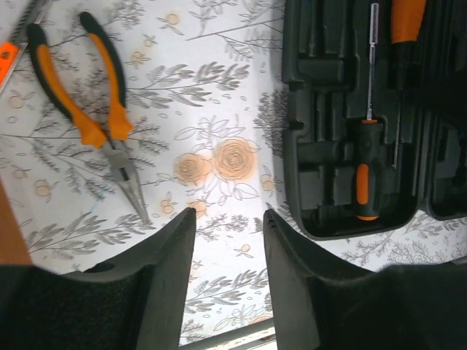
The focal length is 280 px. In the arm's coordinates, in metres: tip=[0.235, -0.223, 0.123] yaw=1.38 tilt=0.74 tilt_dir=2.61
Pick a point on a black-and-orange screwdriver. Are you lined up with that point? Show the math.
Black-and-orange screwdriver: pixel (368, 179)
Spot straight below the gripper: (193, 176)
Offset right in the image ≈ 0.162 m
Offset up in the image ≈ -0.004 m
Image right, in the arm's axes = (cos(yaw), sin(yaw)) = (cos(1.38), sin(1.38)) = (0.190, 0.982)
Image up, in the arm's axes = (-sin(yaw), cos(yaw)) = (-0.982, 0.190)
Move = offset right · image right + offset up · image up = 0.162 · (0.190, 0.982) + (-0.004) · (-0.982, 0.190) = (0.035, 0.158) m
New position = tip + move = (0.235, -0.223) + (0.035, 0.158) = (0.270, -0.065) m
Distance to move = √(0.035² + 0.158²) = 0.162 m
Lined up (within 0.02 m)? 0.162 ≥ 0.02, so no
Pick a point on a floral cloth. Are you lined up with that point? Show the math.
Floral cloth: pixel (206, 96)
Spot straight below the gripper: (193, 176)
Offset right in the image ≈ 0.013 m
Offset up in the image ≈ 0.070 m
Image right, in the arm's axes = (cos(yaw), sin(yaw)) = (cos(1.38), sin(1.38)) = (0.190, 0.982)
Image up, in the arm's axes = (-sin(yaw), cos(yaw)) = (-0.982, 0.190)
Move = offset right · image right + offset up · image up = 0.013 · (0.190, 0.982) + 0.070 · (-0.982, 0.190) = (-0.066, 0.026) m
New position = tip + move = (0.235, -0.223) + (-0.066, 0.026) = (0.169, -0.197) m
Distance to move = √((-0.066)² + 0.026²) = 0.071 m
Lined up (within 0.02 m)? 0.071 ≥ 0.02, so no
